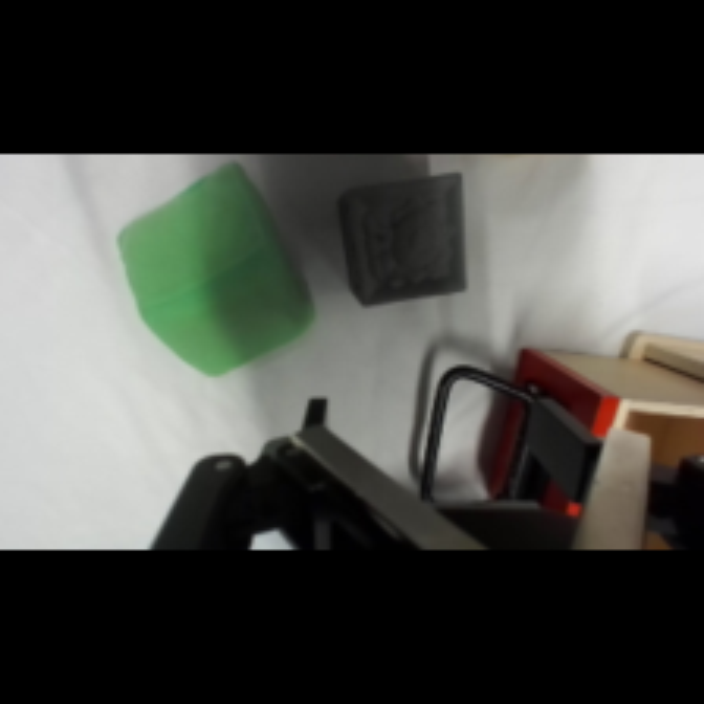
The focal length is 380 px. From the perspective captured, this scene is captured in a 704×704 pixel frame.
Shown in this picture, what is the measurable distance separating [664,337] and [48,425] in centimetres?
43.1

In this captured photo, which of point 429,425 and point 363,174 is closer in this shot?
point 363,174

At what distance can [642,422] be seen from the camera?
29.1 cm

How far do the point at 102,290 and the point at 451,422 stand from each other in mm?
245

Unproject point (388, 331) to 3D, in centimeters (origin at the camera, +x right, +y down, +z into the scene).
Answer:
(2.3, -1.7, 25.5)

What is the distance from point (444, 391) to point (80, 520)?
27.0 centimetres

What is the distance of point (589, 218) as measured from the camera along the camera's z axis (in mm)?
248

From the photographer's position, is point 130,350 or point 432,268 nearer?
point 432,268

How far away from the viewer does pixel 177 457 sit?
0.263 m

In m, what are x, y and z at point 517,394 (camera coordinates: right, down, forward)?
(0.104, 0.024, 0.242)

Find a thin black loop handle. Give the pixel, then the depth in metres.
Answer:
(457, 413), 0.278 metres

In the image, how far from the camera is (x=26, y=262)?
0.218 m

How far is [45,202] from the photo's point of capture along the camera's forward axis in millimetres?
211

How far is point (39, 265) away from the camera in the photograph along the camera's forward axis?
220mm

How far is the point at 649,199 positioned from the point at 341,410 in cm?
24.7

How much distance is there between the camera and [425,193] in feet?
0.597

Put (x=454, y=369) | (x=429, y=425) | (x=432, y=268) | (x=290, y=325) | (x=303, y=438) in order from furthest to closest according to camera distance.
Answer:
(x=429, y=425) → (x=454, y=369) → (x=290, y=325) → (x=432, y=268) → (x=303, y=438)

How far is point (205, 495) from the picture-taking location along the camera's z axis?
0.089 m
